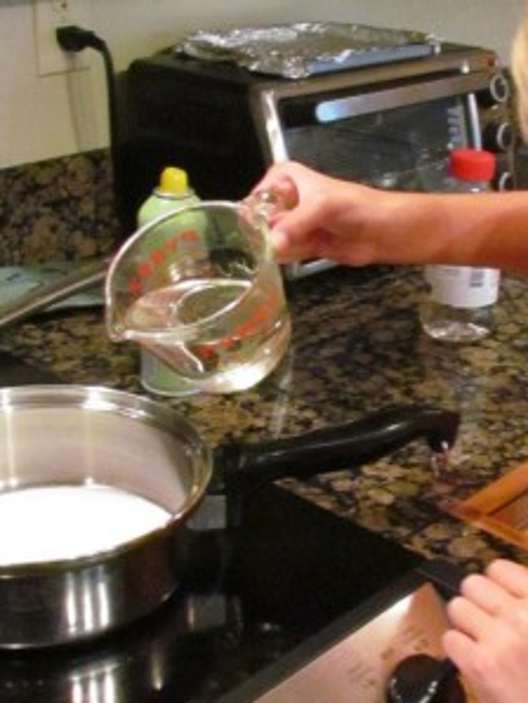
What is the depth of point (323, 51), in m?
1.20
